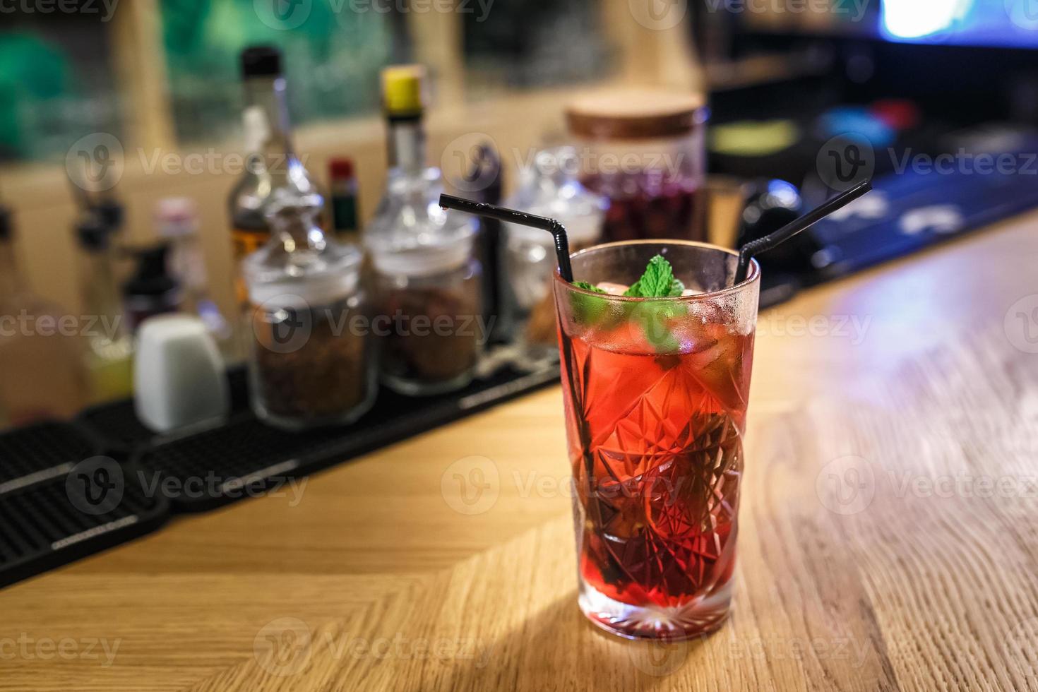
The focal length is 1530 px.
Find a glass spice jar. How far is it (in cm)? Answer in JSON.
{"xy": [306, 322], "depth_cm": 89.4}
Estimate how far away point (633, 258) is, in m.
0.73
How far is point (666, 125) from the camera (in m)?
1.04
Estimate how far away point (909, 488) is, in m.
0.82
